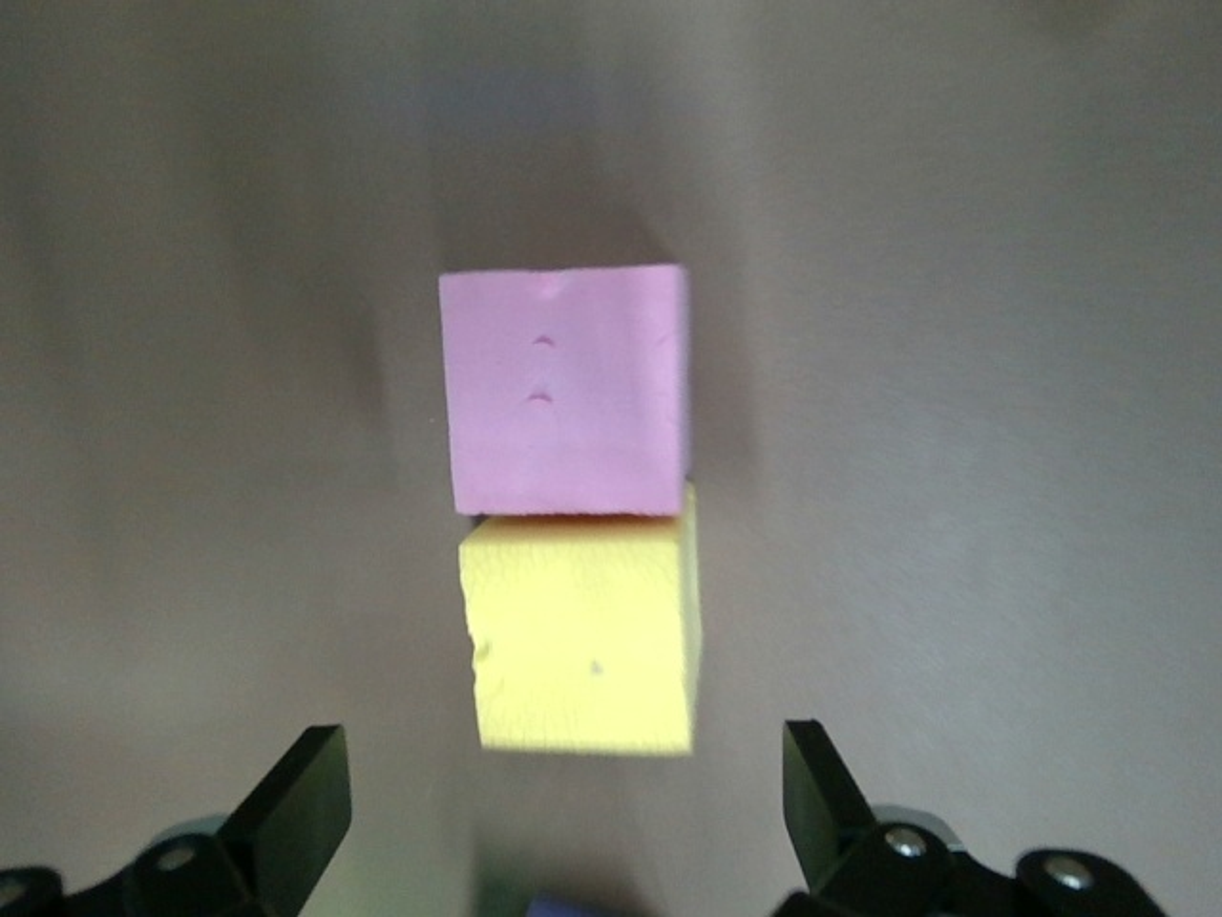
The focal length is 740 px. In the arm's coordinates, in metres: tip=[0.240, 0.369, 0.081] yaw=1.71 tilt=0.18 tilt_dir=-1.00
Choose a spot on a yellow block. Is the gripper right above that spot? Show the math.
Yellow block: pixel (583, 602)
Spot straight below the gripper: (591, 670)
Error right in the picture ~ -0.001 m
Error up in the picture ~ 0.018 m
Picture right, in the arm's axes = (cos(yaw), sin(yaw)) = (cos(1.71), sin(1.71)) = (-0.139, 0.990)
Picture up, in the arm's axes = (-sin(yaw), cos(yaw)) = (-0.990, -0.139)
Move = error right * picture right + error up * picture up = -0.001 * (-0.139, 0.990) + 0.018 * (-0.990, -0.139) = (-0.018, -0.003) m
Goal = tip + move = (0.240, 0.369) + (-0.018, -0.003) = (0.222, 0.366) m
Distance to move = sqrt((-0.018)**2 + (-0.003)**2) = 0.018 m
Lined up (within 0.02 m)? 0.018 < 0.02, so yes
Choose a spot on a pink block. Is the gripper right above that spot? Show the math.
Pink block: pixel (566, 362)
Spot straight below the gripper: (591, 670)
Error right in the picture ~ -0.005 m
Error up in the picture ~ 0.079 m
Picture right, in the arm's axes = (cos(yaw), sin(yaw)) = (cos(1.71), sin(1.71)) = (-0.139, 0.990)
Picture up, in the arm's axes = (-sin(yaw), cos(yaw)) = (-0.990, -0.139)
Move = error right * picture right + error up * picture up = -0.005 * (-0.139, 0.990) + 0.079 * (-0.990, -0.139) = (-0.078, -0.016) m
Goal = tip + move = (0.240, 0.369) + (-0.078, -0.016) = (0.162, 0.353) m
Distance to move = sqrt((-0.078)**2 + (-0.016)**2) = 0.080 m
Lined up (within 0.02 m)? 0.080 >= 0.02, so no
